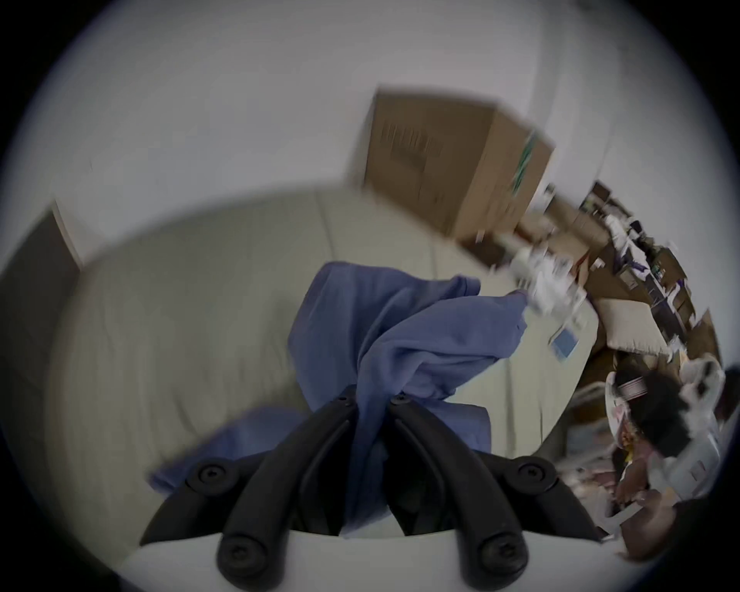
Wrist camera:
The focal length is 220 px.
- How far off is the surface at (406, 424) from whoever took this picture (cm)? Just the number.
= 7.5
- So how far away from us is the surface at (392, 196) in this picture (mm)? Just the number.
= 821
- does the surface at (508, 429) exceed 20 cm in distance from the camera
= yep
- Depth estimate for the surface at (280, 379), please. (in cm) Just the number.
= 29.2
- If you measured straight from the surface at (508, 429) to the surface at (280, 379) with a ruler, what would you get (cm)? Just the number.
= 38.8
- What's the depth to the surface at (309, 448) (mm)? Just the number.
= 61
